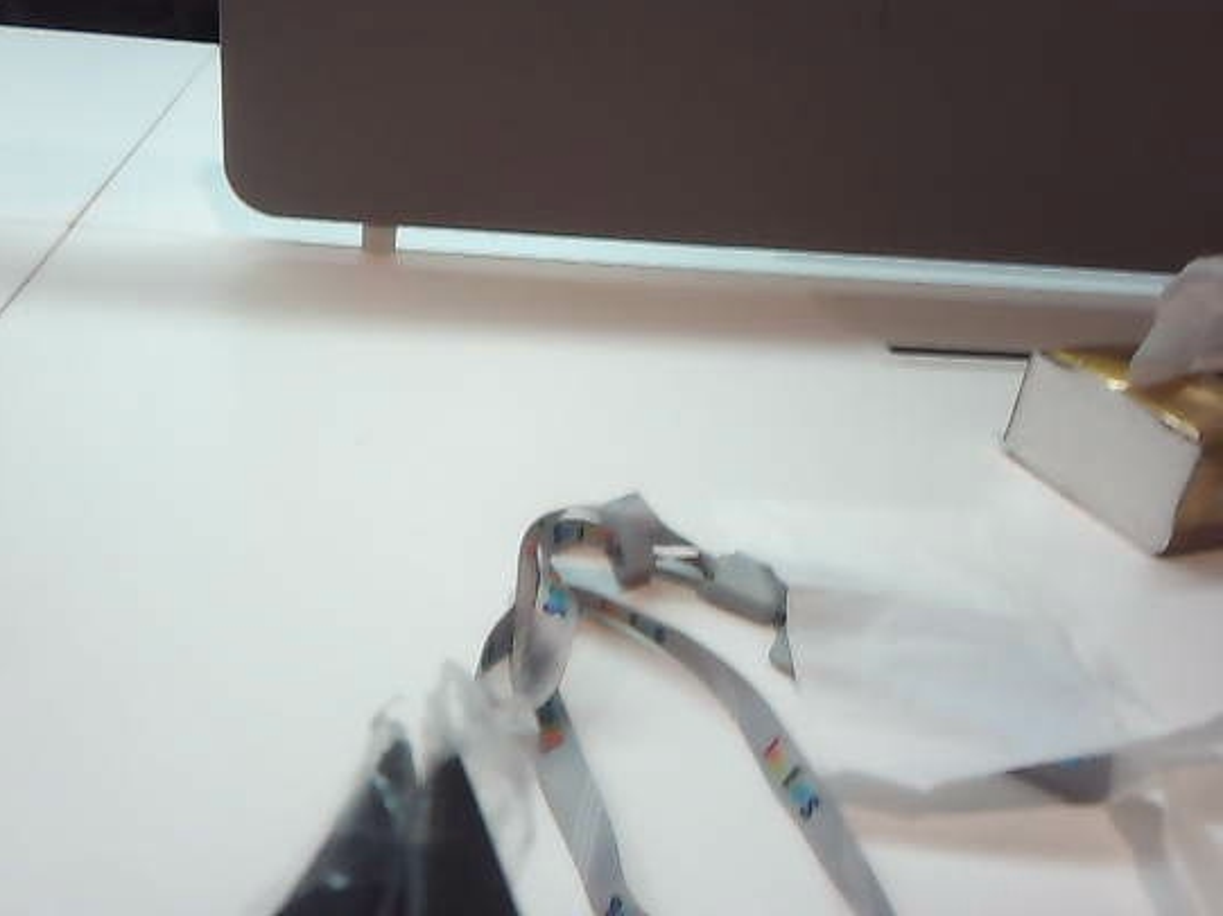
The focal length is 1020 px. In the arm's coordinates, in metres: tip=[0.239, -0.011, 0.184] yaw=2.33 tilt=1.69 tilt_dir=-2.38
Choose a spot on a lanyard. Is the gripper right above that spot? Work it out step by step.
Lanyard: pixel (758, 720)
Where the gripper would land: below the picture
Error right in the picture ≈ 0.096 m
Error up in the picture ≈ 0.188 m
Picture right, in the arm's axes = (cos(yaw), sin(yaw)) = (cos(2.33), sin(2.33)) = (-0.688, 0.725)
Picture up, in the arm's axes = (-sin(yaw), cos(yaw)) = (-0.725, -0.688)
Move = error right × picture right + error up × picture up = 0.096 × (-0.688, 0.725) + 0.188 × (-0.725, -0.688) = (-0.202, -0.060) m
Target = tip + move = (0.239, -0.011) + (-0.202, -0.060) = (0.037, -0.071) m
Length of the move = √((-0.202)² + (-0.060)²) = 0.211 m
Lined up (within 0.02 m)? 0.211 ≥ 0.02, so no
